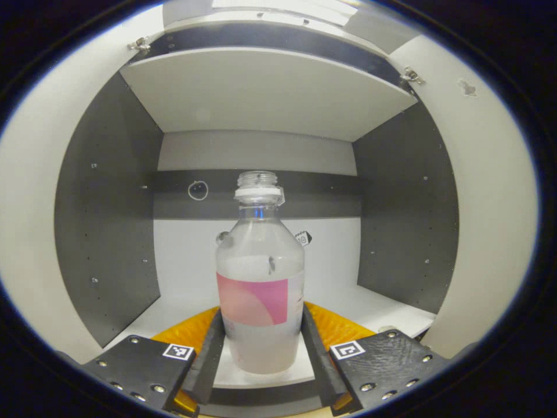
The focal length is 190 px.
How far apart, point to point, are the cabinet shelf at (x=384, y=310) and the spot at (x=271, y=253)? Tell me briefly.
Roughly 36.6 cm.

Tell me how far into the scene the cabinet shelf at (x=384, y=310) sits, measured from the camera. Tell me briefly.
The depth is 28.9 cm.

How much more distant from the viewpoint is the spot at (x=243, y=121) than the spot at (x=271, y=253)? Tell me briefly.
My estimate is 27.1 cm.

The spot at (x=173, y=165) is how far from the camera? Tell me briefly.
Maybe 37.0 cm.

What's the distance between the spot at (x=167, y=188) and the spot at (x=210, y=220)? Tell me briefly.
About 13.1 cm, straight-line.

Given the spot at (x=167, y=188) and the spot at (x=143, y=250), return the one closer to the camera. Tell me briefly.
The spot at (x=143, y=250) is closest.

